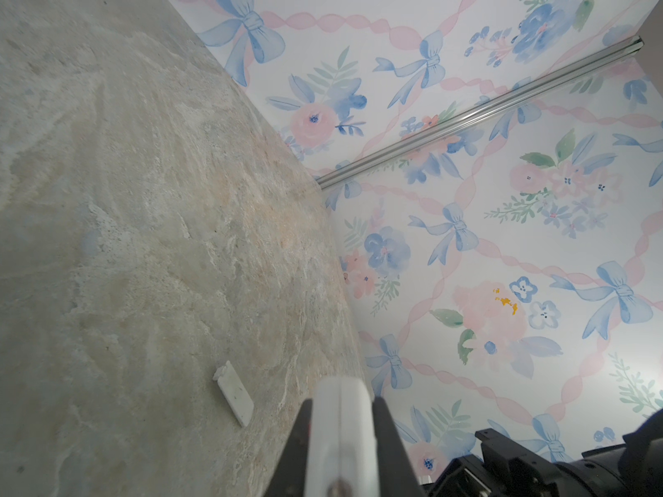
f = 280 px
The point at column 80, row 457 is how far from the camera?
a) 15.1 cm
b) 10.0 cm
a) 15.1 cm
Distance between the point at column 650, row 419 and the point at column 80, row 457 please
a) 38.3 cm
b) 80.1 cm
a) 38.3 cm
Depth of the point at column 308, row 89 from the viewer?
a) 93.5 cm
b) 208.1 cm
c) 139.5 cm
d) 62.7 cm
d) 62.7 cm
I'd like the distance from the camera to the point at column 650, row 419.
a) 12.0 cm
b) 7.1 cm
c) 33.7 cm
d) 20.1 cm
d) 20.1 cm
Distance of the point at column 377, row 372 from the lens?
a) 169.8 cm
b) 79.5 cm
b) 79.5 cm
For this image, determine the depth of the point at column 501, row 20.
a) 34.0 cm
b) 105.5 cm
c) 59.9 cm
c) 59.9 cm
